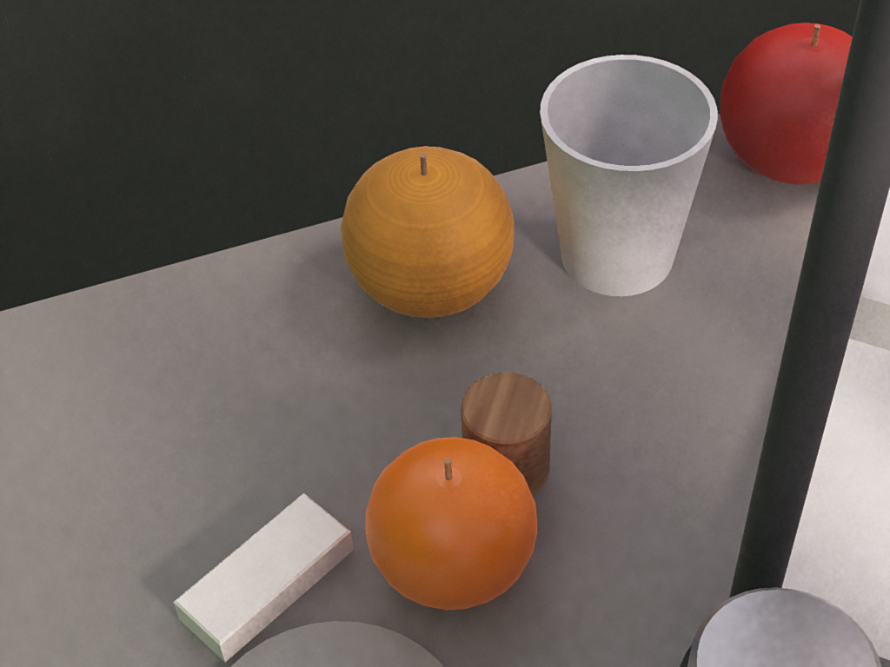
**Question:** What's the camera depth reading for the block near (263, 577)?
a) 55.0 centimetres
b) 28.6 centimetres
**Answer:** a

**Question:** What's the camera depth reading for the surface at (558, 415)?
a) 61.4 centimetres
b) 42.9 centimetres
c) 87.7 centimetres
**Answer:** a

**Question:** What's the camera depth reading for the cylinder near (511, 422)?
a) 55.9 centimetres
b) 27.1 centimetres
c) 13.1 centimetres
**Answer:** a

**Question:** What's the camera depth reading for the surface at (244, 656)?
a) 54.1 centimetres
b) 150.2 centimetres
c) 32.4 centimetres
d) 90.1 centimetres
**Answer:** a

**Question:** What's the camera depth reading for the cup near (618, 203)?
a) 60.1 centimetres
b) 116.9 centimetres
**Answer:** a

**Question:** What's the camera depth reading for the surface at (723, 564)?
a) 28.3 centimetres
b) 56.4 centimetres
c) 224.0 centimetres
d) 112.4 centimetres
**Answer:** b

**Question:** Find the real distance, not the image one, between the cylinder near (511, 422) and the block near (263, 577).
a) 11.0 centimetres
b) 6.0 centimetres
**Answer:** a

